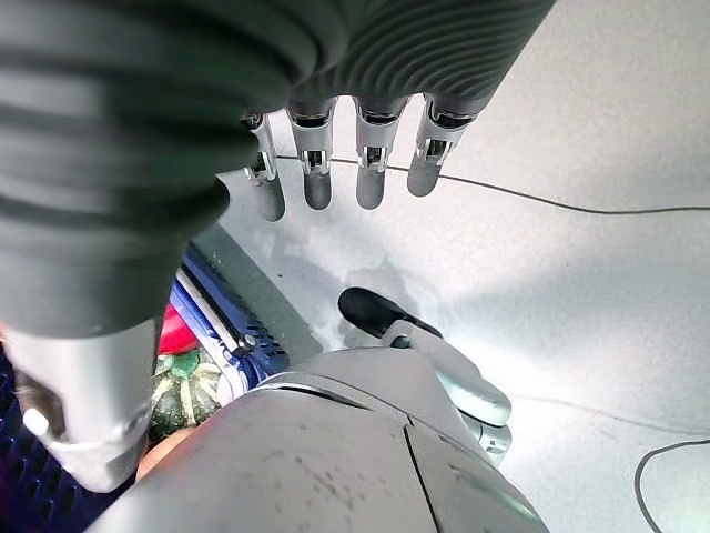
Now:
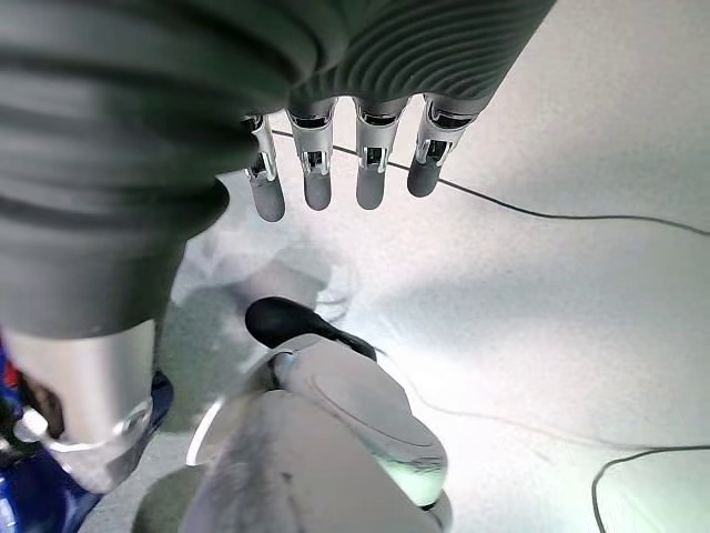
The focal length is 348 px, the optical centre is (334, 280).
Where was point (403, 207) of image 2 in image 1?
[460, 212]
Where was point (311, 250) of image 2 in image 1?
[384, 254]
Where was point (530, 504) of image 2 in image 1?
[597, 480]
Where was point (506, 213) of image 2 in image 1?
[561, 213]
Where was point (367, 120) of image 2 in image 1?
on the gripper
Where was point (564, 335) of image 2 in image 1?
[626, 322]
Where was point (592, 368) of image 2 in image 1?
[658, 353]
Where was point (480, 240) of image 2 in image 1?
[538, 238]
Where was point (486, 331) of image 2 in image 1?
[546, 319]
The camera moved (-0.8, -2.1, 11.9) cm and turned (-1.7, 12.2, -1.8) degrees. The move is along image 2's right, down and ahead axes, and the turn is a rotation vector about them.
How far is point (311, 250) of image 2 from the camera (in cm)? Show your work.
Same point in image 1: (384, 254)
Lens distortion: small
Corrected for the turn = (384, 254) rotated by (1.7, -12.2, 1.8) degrees = (311, 244)
Shift in y = 244 - 250 = -6 px, too small to triangulate
Depth by eye ~ 52.9 cm
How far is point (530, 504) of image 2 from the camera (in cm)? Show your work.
Same point in image 1: (597, 480)
Lens distortion: small
Corrected for the turn = (597, 480) rotated by (1.7, -12.2, 1.8) degrees = (487, 450)
Shift in y = 450 - 504 = -54 px
Pixels from centre = 450 - 280 = 170 px
Depth = (focal length * move down - pixels from centre * move ahead) / shift = (348 * (-2.1) - 170 * 11.9) / (-54) = (-730.8 - 2023) / (-54) = -2753.8 / (-54) = 51.0 cm
